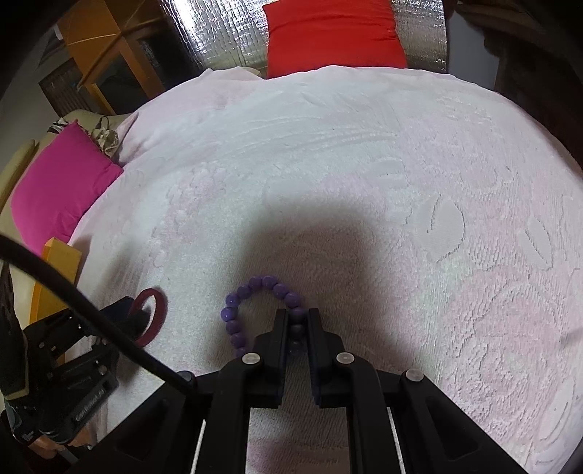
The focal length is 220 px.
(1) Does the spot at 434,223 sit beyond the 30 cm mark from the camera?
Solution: no
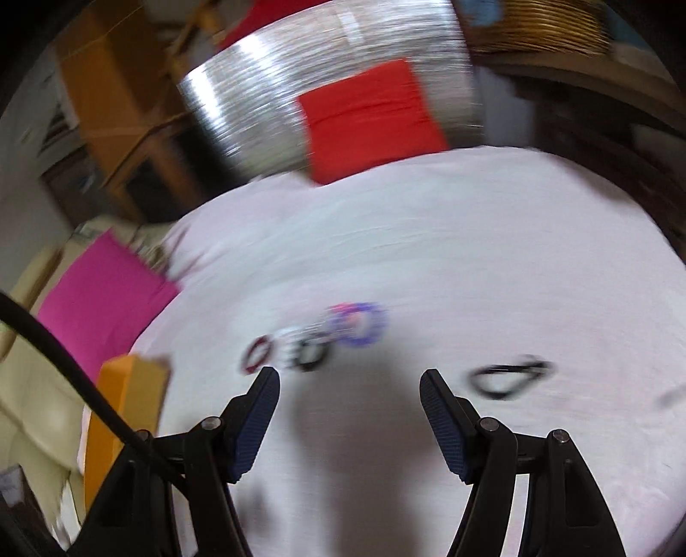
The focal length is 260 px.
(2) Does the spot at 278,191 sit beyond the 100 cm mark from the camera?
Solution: no
